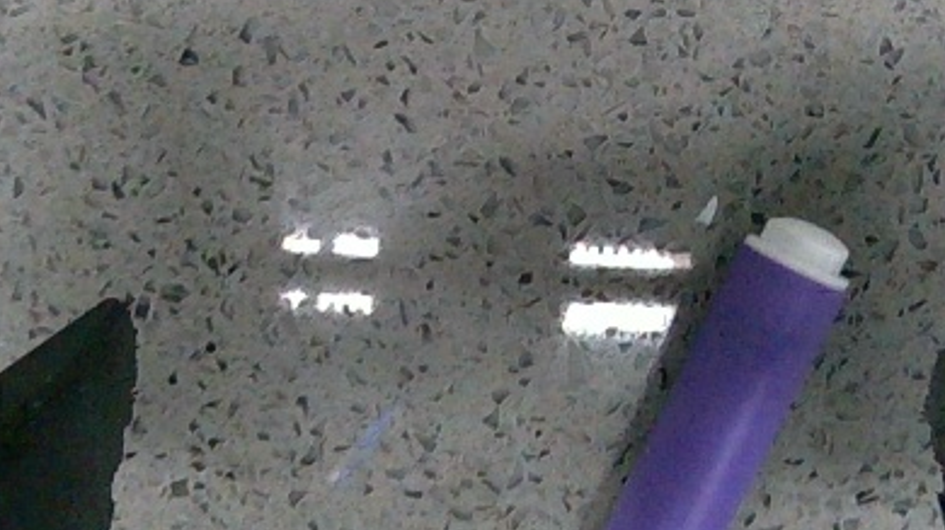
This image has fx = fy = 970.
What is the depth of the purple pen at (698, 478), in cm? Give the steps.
Physical span ~ 1.5 cm
Edges: (642, 451), (742, 500)
Span in pixels = sqrt((742 - 642)**2 + (500 - 451)**2) = 111 px
Depth = focal length * physical span / span in pixels = 970 * 1.5 / 111 = 13.1 cm
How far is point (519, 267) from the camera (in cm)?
13.9
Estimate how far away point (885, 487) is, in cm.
14.2
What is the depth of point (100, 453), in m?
0.09
